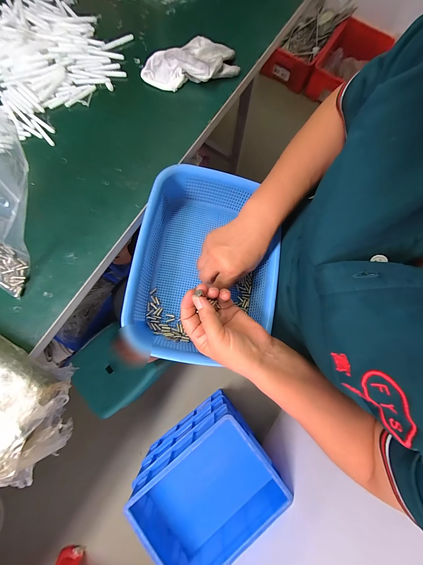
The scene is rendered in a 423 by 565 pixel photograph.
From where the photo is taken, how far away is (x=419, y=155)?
151 mm

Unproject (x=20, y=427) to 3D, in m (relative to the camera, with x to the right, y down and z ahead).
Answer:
(-0.210, 0.160, 0.234)

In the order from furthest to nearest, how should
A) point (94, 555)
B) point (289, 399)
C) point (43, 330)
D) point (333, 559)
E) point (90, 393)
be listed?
point (94, 555) → point (90, 393) → point (333, 559) → point (43, 330) → point (289, 399)

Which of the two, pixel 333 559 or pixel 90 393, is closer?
pixel 333 559

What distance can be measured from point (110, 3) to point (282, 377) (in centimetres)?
68.5

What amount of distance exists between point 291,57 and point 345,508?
6.001 feet

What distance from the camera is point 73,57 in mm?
355

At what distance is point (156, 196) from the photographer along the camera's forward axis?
317 millimetres

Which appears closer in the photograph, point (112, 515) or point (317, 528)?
point (317, 528)

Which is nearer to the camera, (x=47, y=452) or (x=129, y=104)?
(x=47, y=452)

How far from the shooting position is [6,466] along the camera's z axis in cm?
23.1

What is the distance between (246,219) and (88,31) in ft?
1.429

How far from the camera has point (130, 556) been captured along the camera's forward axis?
0.894 metres

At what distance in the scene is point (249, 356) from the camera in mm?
244

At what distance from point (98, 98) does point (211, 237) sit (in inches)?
12.33

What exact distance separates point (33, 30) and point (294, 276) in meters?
0.599

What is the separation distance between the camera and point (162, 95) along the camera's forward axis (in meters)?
0.358

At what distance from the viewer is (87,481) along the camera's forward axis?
3.096ft

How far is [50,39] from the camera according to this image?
0.354m

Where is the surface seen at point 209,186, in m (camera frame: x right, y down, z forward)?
(-0.004, -0.163, 0.362)

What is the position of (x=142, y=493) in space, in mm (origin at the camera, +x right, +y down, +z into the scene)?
(-201, 614, 619)

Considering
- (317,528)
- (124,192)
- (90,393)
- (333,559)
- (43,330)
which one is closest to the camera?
(43,330)

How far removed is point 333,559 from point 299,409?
499 mm
